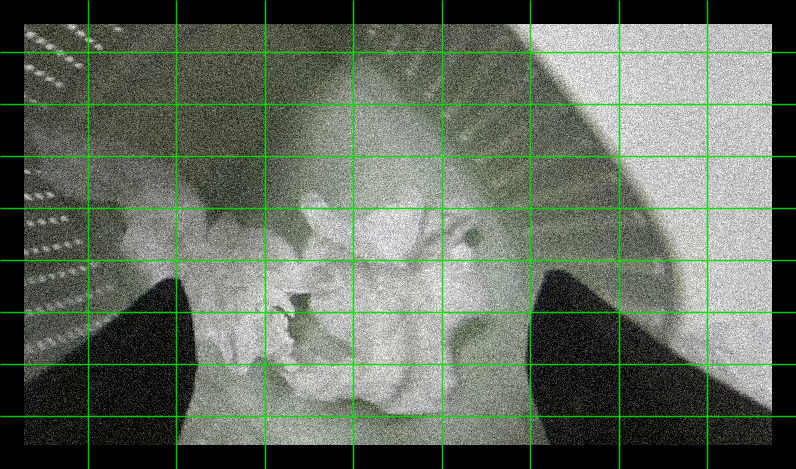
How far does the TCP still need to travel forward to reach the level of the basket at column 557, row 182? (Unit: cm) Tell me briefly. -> It's 13.1 centimeters.
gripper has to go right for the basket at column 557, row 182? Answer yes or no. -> Yes.
